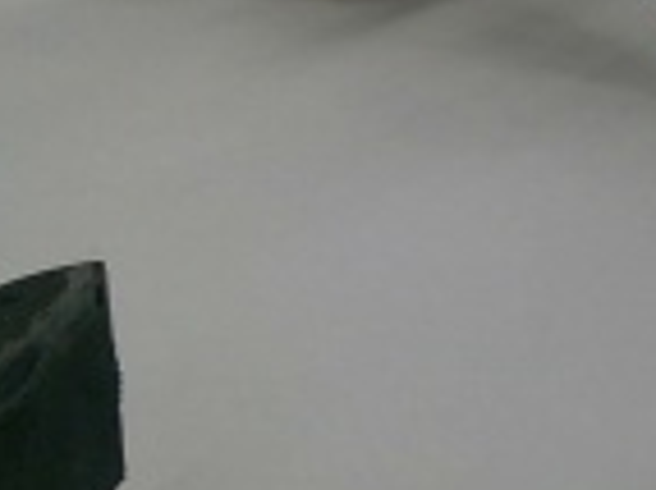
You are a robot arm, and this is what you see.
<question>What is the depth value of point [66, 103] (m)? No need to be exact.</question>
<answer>I'd say 0.33 meters.</answer>
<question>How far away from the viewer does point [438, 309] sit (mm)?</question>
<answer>255 millimeters, roughly.</answer>
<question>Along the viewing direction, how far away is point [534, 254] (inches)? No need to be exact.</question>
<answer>11 inches, roughly.</answer>
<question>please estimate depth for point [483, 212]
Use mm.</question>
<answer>That's 292 millimeters.</answer>
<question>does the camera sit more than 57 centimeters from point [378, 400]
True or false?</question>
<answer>false</answer>
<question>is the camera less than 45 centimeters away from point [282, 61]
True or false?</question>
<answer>true</answer>
